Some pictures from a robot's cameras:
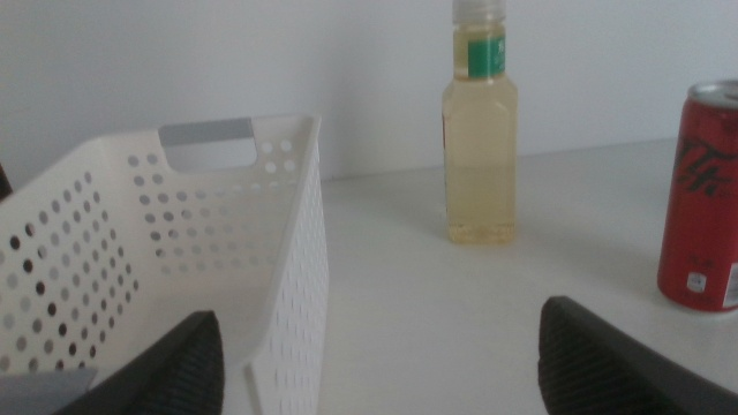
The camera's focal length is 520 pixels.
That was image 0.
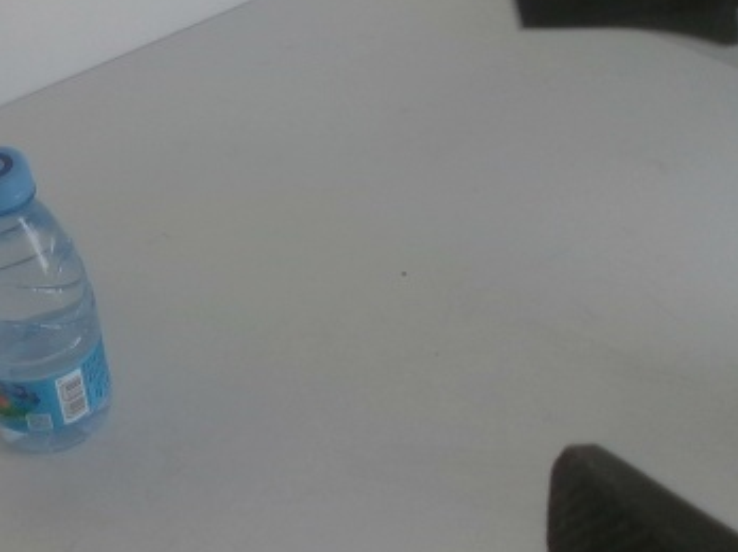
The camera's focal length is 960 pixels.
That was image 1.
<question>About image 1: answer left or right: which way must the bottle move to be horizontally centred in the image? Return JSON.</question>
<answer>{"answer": "right"}</answer>
